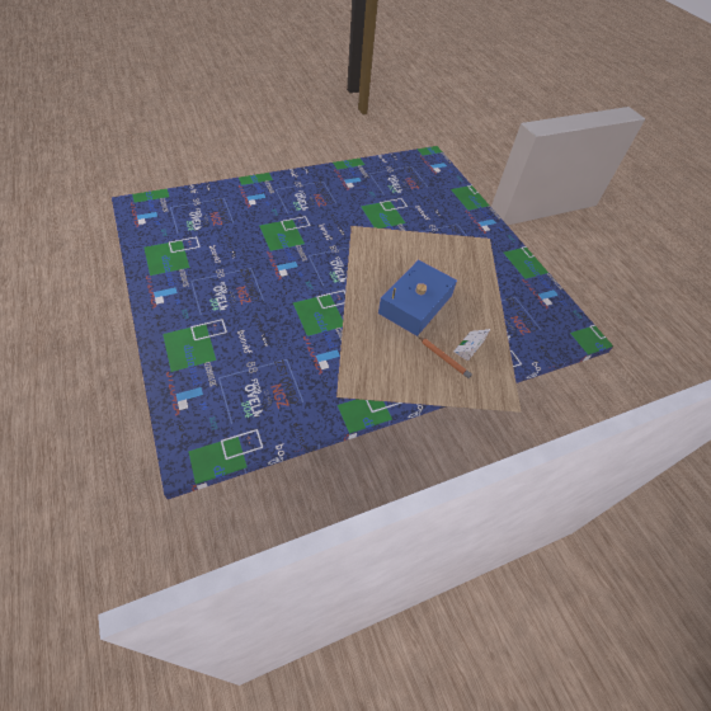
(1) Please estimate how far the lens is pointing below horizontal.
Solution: 53°
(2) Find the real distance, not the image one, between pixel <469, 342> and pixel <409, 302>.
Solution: 159 mm
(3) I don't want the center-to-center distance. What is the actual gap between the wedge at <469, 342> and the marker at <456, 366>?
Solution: 24 mm
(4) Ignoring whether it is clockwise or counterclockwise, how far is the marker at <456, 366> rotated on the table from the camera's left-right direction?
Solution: 45°
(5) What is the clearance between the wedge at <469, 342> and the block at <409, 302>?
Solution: 86 mm
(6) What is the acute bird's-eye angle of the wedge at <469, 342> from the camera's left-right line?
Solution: 52°
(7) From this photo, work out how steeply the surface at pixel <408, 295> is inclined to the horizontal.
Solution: 0°
